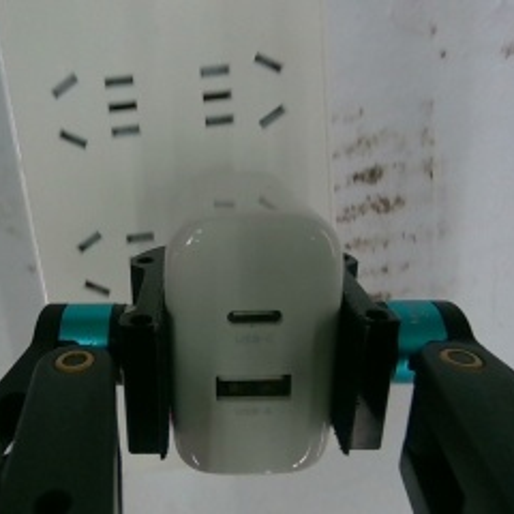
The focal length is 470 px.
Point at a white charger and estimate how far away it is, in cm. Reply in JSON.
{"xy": [255, 255], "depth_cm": 8.2}
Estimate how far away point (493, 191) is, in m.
0.16
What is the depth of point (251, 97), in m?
0.12
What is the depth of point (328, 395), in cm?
8.9
